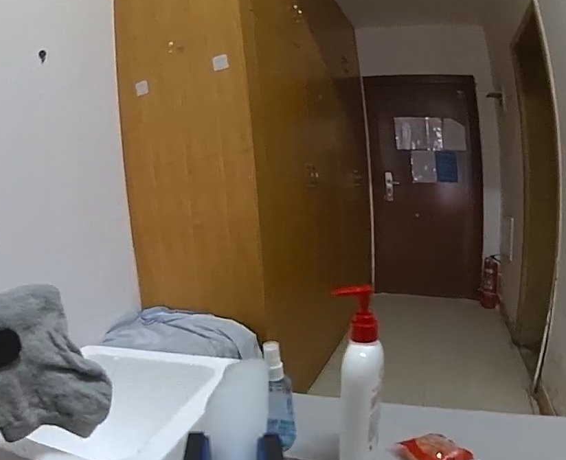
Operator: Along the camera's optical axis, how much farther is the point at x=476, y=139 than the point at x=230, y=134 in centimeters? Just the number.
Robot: 197
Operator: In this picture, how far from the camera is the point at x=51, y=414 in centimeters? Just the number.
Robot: 19
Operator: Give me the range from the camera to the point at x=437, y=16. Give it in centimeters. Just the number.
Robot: 327
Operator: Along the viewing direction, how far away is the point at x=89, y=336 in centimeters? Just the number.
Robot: 145
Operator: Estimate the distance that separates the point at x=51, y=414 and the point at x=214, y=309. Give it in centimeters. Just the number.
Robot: 146
